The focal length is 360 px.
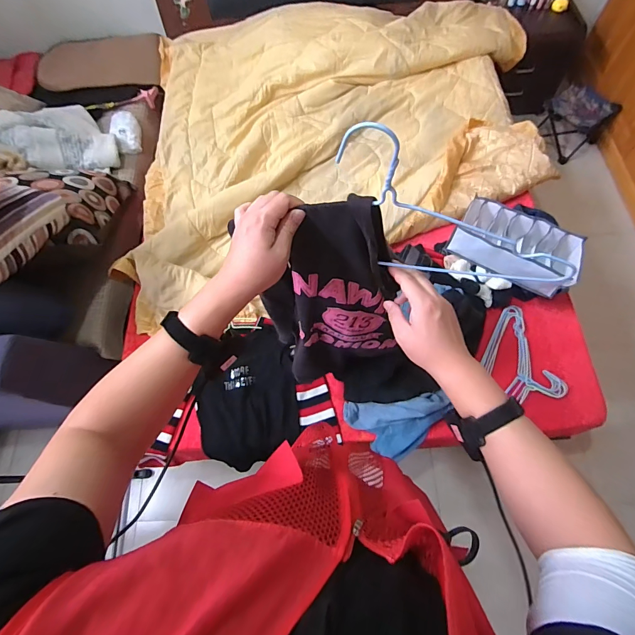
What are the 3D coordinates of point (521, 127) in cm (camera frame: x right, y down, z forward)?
(81.8, -76.5, 144.2)

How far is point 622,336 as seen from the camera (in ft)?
5.779

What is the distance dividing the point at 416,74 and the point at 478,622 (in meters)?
1.967

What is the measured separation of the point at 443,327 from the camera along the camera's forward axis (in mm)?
452

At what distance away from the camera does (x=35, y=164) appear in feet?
4.955

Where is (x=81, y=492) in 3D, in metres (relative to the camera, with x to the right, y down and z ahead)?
(-0.228, 0.169, 0.347)

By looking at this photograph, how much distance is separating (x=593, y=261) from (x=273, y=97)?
1758mm

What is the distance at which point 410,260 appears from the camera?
1.138 metres

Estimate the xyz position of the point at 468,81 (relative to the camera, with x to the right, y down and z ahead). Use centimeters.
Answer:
(68.1, -106.4, 162.2)

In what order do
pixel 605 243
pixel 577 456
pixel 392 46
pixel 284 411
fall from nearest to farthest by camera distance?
pixel 284 411
pixel 577 456
pixel 392 46
pixel 605 243

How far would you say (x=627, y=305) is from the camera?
174.7 centimetres

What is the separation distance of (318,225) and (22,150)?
1742 mm

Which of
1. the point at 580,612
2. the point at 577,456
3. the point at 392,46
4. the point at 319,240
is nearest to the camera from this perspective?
the point at 580,612

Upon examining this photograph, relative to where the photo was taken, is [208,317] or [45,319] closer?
[208,317]

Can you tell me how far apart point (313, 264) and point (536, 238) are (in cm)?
94.4

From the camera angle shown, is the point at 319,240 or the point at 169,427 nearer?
the point at 319,240

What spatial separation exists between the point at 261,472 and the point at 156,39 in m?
2.436

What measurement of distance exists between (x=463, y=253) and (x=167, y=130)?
1.406 meters

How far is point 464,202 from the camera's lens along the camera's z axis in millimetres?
1321

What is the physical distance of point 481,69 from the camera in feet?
5.490

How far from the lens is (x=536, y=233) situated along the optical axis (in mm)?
1136

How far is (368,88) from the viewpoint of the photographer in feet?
5.479
